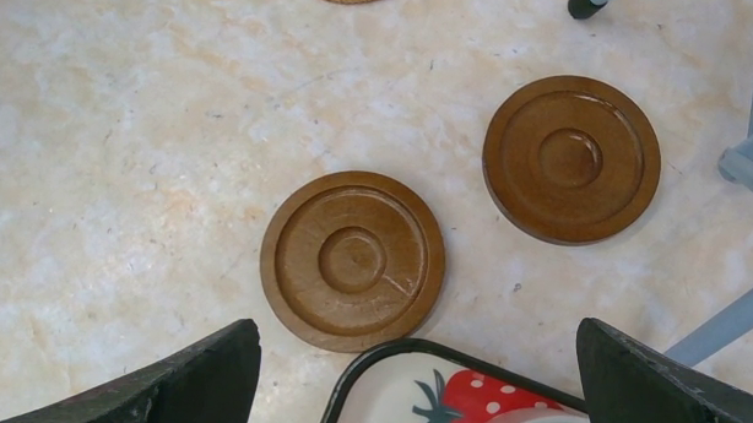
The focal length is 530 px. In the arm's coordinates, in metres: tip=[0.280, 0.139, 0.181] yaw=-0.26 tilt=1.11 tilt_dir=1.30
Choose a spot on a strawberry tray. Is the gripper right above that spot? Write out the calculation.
Strawberry tray: at (418, 394)
Spot straight below the gripper: (416, 363)
Error right in the picture: about 0.001 m
Error up in the picture: about -0.017 m
Picture right, in the arm's axes = (cos(yaw), sin(yaw)) = (cos(-0.26), sin(-0.26)) = (0.966, -0.257)
Picture up, in the arm's axes = (-sin(yaw), cos(yaw)) = (0.257, 0.966)
Move = error right * picture right + error up * picture up = 0.001 * (0.966, -0.257) + (-0.017) * (0.257, 0.966) = (-0.003, -0.017) m
Target = tip + move = (0.280, 0.139) + (-0.003, -0.017) = (0.277, 0.122) m
Length of the move = sqrt((-0.003)^2 + (-0.017)^2) = 0.017 m
Lined up (within 0.02 m)? 0.017 < 0.02, so yes
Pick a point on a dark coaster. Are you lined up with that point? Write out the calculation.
Dark coaster: at (570, 151)
Spot straight below the gripper: (416, 363)
Error right in the picture: about 0.095 m
Error up in the picture: about 0.131 m
Picture right, in the arm's axes = (cos(yaw), sin(yaw)) = (cos(-0.26), sin(-0.26)) = (0.966, -0.257)
Picture up, in the arm's axes = (-sin(yaw), cos(yaw)) = (0.257, 0.966)
Move = error right * picture right + error up * picture up = 0.095 * (0.966, -0.257) + 0.131 * (0.257, 0.966) = (0.125, 0.102) m
Target = tip + move = (0.280, 0.139) + (0.125, 0.102) = (0.405, 0.241) m
Length of the move = sqrt(0.125^2 + 0.102^2) = 0.161 m
Lined up (within 0.02 m)? 0.161 >= 0.02, so no
